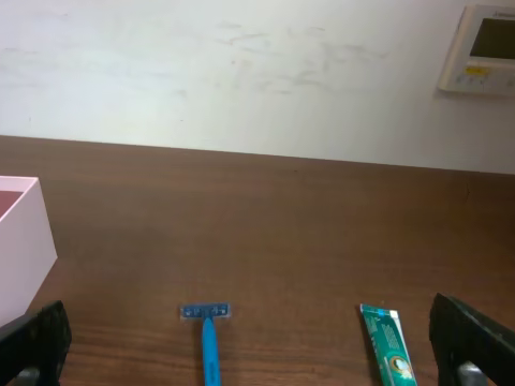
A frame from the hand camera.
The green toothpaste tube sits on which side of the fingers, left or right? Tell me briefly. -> Easy: right.
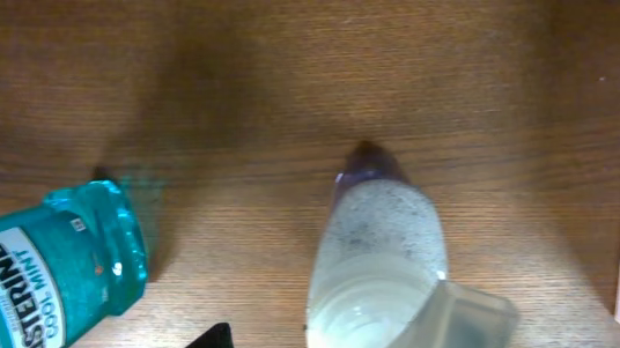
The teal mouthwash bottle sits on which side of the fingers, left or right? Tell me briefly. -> Easy: left.
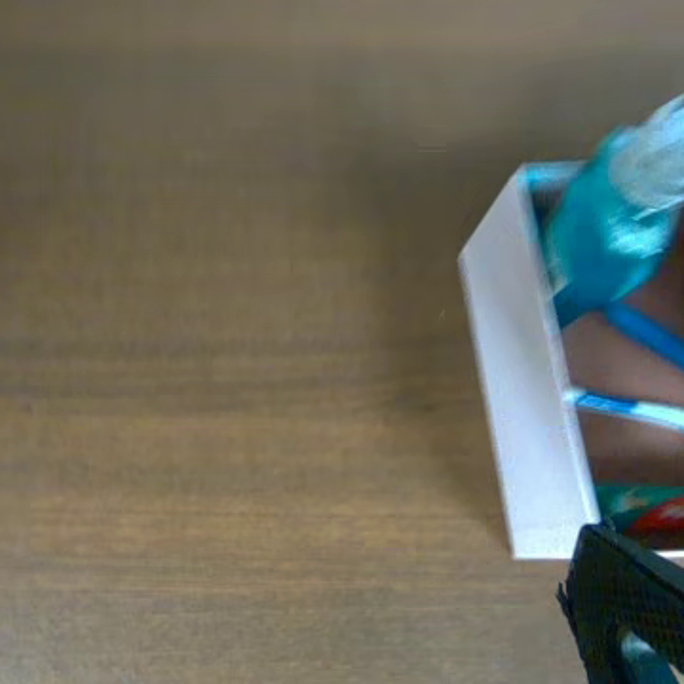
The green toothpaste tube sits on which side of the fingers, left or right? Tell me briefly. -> Easy: right.
